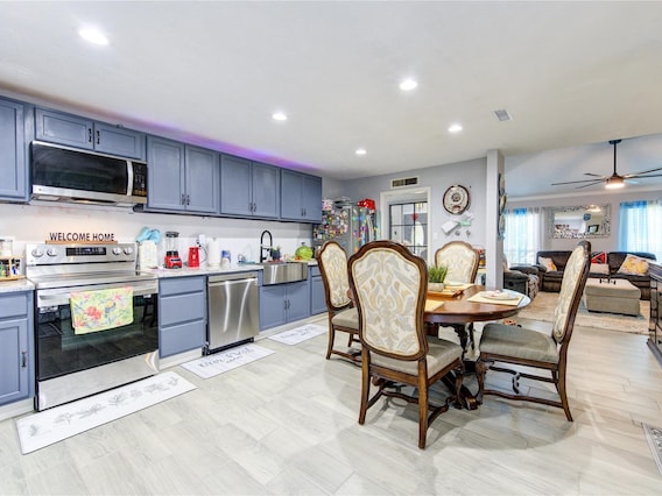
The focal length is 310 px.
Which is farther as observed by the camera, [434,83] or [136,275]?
[136,275]

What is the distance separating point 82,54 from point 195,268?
2.04 m

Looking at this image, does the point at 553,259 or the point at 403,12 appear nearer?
the point at 403,12

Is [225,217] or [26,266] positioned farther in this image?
[225,217]

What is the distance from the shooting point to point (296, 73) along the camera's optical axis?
2.19 m

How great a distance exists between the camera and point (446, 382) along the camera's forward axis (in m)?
2.45

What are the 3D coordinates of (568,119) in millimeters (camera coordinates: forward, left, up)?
(2921, -2304, 1249)

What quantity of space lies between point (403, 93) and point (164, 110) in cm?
208

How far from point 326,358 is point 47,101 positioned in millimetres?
3316

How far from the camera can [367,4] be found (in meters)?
1.53

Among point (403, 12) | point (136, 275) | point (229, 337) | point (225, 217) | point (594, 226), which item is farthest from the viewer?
point (594, 226)

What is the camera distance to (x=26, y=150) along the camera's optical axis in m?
2.45

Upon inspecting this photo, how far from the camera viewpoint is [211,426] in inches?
79.7

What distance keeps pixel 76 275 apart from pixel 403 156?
3.91 metres

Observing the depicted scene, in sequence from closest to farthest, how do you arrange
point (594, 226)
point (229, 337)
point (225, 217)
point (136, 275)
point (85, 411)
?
1. point (85, 411)
2. point (136, 275)
3. point (229, 337)
4. point (225, 217)
5. point (594, 226)

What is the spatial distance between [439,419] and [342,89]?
8.21 feet

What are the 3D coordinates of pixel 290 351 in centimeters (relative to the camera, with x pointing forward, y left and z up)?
(336, 43, -112)

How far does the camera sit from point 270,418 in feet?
6.88

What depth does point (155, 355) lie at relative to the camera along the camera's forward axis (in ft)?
9.22

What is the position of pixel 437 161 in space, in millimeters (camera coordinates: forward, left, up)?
(4575, -1606, 1300)

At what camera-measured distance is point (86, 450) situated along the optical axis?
182 centimetres

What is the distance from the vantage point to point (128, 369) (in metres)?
2.62

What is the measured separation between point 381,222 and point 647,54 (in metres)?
3.81
